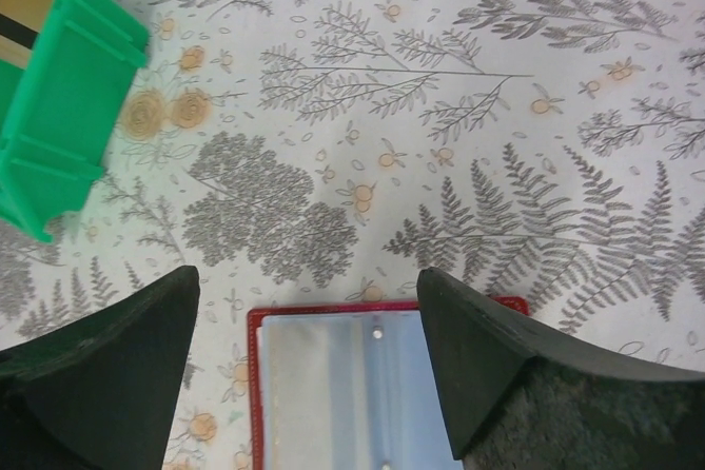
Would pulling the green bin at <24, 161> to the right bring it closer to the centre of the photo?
Yes

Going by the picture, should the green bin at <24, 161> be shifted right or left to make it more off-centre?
Left

